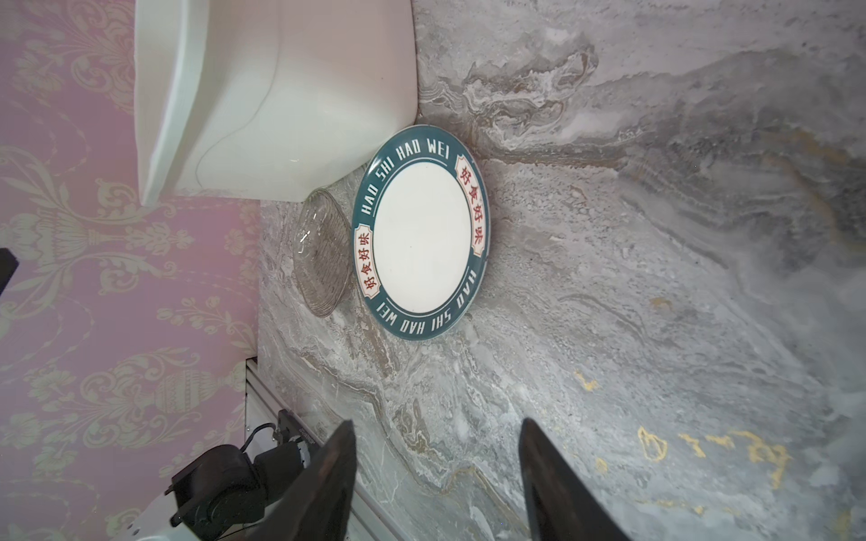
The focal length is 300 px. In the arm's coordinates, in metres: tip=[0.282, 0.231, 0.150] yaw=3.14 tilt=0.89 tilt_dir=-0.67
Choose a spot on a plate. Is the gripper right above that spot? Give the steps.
Plate: at (422, 217)
Going straight down, the gripper lands at: (582, 353)
Error right in the picture ≈ -0.140 m
Error up in the picture ≈ 0.099 m
Picture right, in the arm's axes = (cos(yaw), sin(yaw)) = (cos(3.14), sin(3.14)) = (-1.000, 0.002)
Picture up, in the arm's axes = (-sin(yaw), cos(yaw)) = (-0.002, -1.000)
Move = error right × picture right + error up × picture up = -0.140 × (-1.000, 0.002) + 0.099 × (-0.002, -1.000) = (0.140, -0.099) m
Target = tip + move = (0.282, 0.231) + (0.140, -0.099) = (0.422, 0.132) m
Length of the move = √(0.140² + (-0.099)²) = 0.171 m
Lined up (within 0.02 m)? 0.171 ≥ 0.02, so no
